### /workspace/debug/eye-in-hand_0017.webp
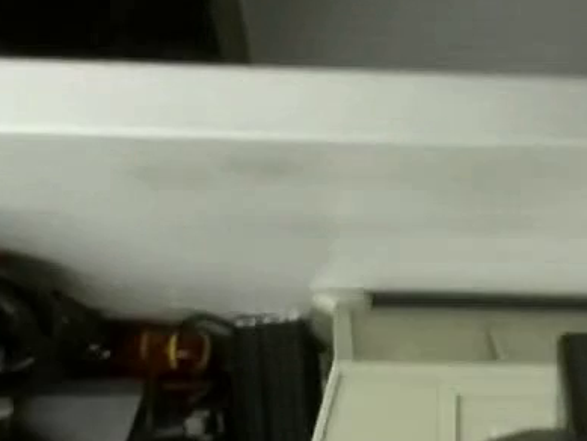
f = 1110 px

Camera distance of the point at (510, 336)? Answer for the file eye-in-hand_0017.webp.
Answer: 418 mm
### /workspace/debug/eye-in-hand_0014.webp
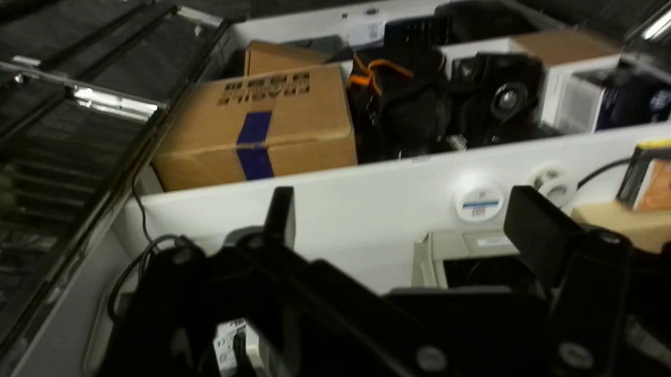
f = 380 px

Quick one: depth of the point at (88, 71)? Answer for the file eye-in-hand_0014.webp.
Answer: 777 mm
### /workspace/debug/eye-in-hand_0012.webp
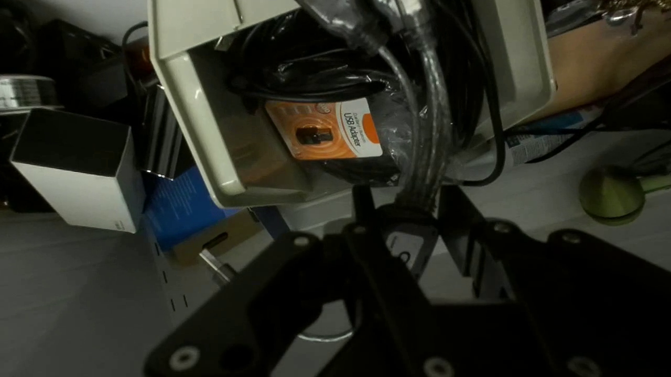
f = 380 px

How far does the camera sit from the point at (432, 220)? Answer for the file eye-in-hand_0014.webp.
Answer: 674 mm
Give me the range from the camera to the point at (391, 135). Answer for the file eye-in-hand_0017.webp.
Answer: 287 mm
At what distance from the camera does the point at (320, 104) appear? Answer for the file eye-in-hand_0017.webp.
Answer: 292 mm
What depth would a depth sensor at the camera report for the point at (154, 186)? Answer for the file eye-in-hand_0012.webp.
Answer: 417 mm
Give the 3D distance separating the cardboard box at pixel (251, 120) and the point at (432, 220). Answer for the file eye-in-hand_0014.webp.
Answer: 400 mm
